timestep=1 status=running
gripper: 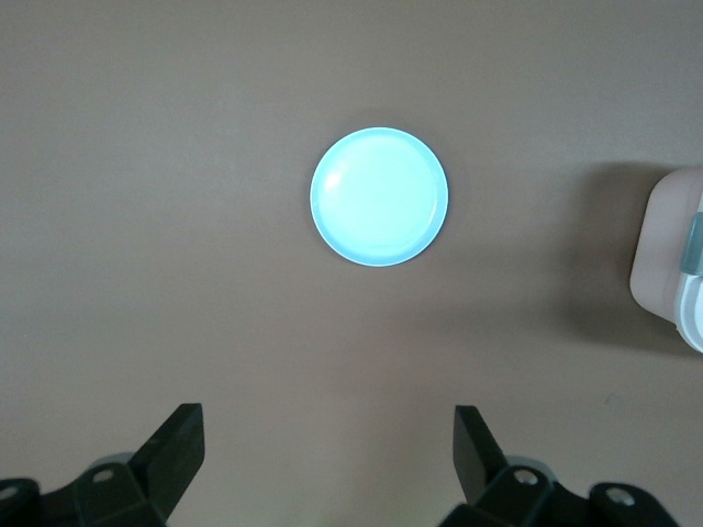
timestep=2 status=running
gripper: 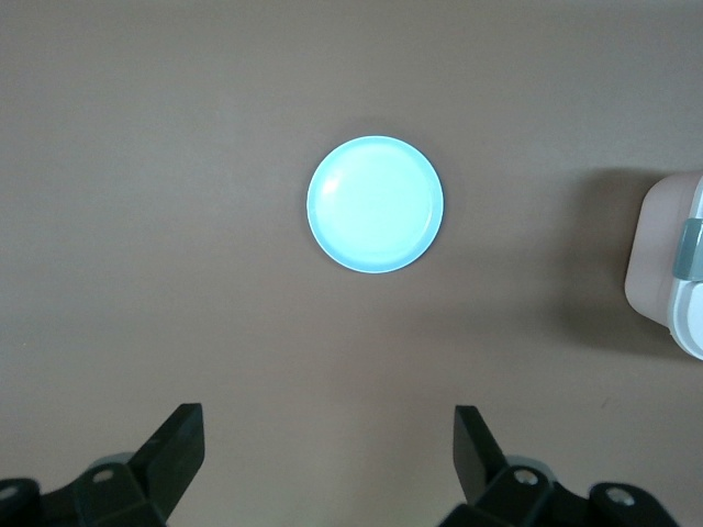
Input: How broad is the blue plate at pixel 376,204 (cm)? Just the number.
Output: 18.7
